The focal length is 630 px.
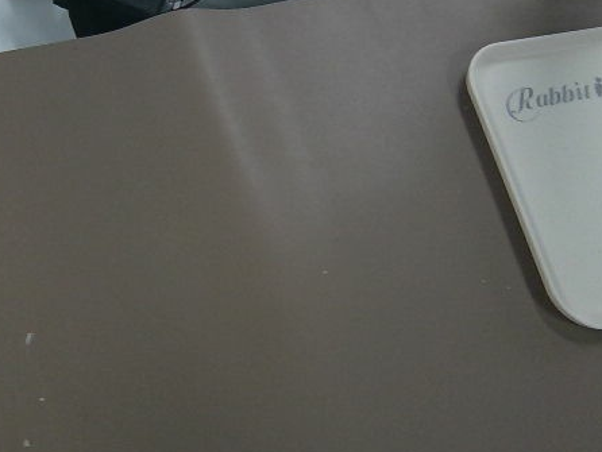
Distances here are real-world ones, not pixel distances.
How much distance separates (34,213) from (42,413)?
0.124 meters

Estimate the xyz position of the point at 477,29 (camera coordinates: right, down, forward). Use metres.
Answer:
(0.139, -0.156, 0.499)

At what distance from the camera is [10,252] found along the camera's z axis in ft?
1.264

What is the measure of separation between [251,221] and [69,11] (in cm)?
25.2

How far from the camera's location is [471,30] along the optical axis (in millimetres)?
498

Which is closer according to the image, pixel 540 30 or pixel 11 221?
pixel 11 221

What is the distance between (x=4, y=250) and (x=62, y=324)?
0.061m

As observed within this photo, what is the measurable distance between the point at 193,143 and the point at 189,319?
0.121 metres

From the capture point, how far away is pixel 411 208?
17.41 inches

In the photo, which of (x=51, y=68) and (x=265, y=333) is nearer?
(x=265, y=333)

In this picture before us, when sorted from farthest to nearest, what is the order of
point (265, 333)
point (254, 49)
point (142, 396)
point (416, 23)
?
point (416, 23) → point (254, 49) → point (265, 333) → point (142, 396)

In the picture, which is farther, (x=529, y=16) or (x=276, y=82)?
(x=529, y=16)

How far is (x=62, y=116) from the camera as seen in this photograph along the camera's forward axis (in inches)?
16.47

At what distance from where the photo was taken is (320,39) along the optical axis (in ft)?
1.549

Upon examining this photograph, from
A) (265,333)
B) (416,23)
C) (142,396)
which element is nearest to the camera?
(142,396)

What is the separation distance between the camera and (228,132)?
0.436 meters

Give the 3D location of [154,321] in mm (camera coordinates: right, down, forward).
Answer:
(-91, 60, 388)

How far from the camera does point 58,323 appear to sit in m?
0.378

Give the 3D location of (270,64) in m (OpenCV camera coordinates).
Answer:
(-0.022, -0.119, 0.458)

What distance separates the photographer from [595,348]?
43.4 cm

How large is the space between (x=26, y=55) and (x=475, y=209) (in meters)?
0.334

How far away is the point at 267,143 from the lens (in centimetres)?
43.9

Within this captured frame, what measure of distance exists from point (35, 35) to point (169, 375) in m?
0.349
